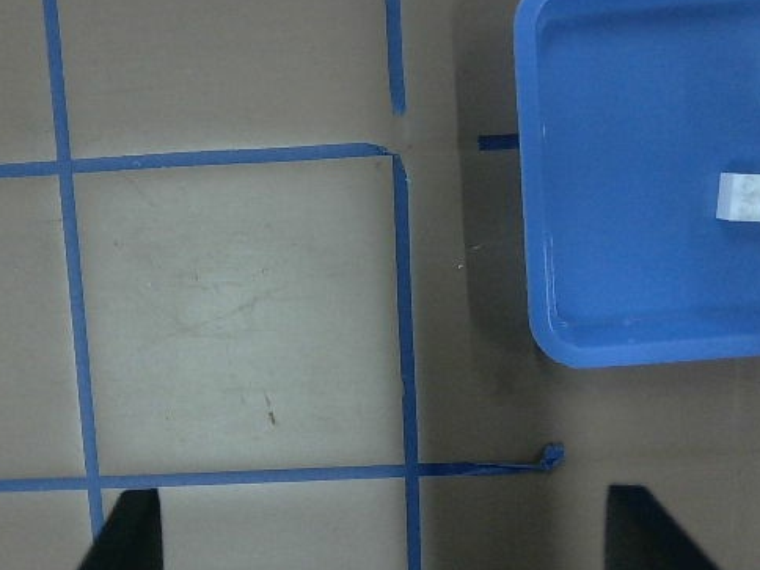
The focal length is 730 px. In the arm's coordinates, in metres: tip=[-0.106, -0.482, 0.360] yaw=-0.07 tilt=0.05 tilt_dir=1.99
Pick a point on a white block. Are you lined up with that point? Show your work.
White block: at (746, 195)
Spot straight below the gripper: (363, 276)
Error right in the image ≈ 0.260 m
Error up in the image ≈ 0.053 m
Image right, in the arm's axes = (cos(yaw), sin(yaw)) = (cos(-0.07), sin(-0.07)) = (0.998, -0.070)
Image up, in the arm's axes = (-sin(yaw), cos(yaw)) = (0.070, 0.998)
Move = error right × image right + error up × image up = 0.260 × (0.998, -0.070) + 0.053 × (0.070, 0.998) = (0.263, 0.035) m
Target = tip + move = (-0.106, -0.482) + (0.263, 0.035) = (0.157, -0.447) m
Length of the move = √(0.263² + 0.035²) = 0.265 m
Lined up (within 0.02 m)? 0.265 ≥ 0.02, so no
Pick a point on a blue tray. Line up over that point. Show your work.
Blue tray: at (669, 74)
Spot straight below the gripper: (363, 276)
Error right in the image ≈ 0.215 m
Error up in the image ≈ 0.138 m
Image right, in the arm's axes = (cos(yaw), sin(yaw)) = (cos(-0.07), sin(-0.07)) = (0.998, -0.070)
Image up, in the arm's axes = (-sin(yaw), cos(yaw)) = (0.070, 0.998)
Move = error right × image right + error up × image up = 0.215 × (0.998, -0.070) + 0.138 × (0.070, 0.998) = (0.224, 0.123) m
Target = tip + move = (-0.106, -0.482) + (0.224, 0.123) = (0.118, -0.359) m
Length of the move = √(0.224² + 0.123²) = 0.256 m
Lined up already (within 0.02 m)? 0.256 ≥ 0.02, so no
